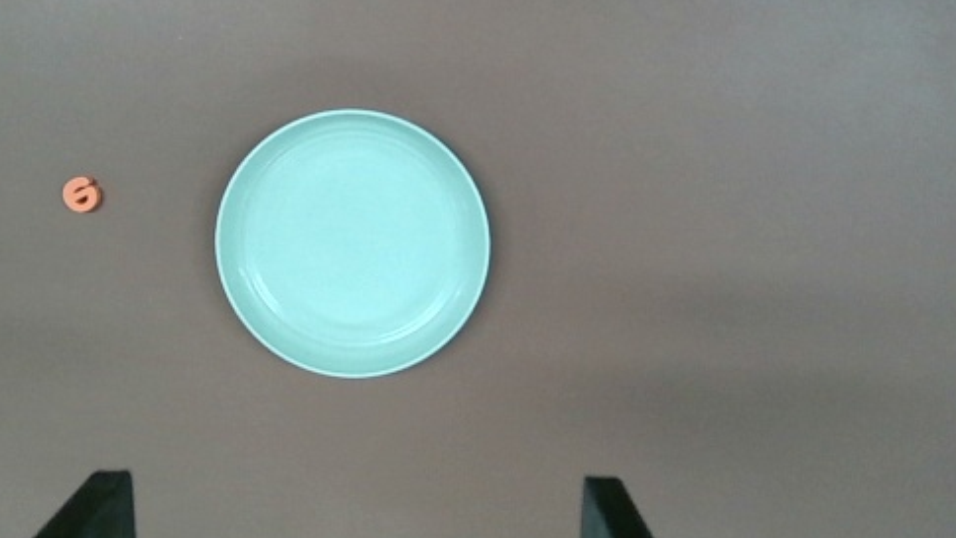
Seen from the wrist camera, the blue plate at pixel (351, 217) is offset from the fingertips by 0.032 meters left.
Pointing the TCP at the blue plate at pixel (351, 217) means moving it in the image up.
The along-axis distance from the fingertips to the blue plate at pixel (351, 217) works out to 0.410 meters.
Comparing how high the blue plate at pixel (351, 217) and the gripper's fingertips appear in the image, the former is higher.
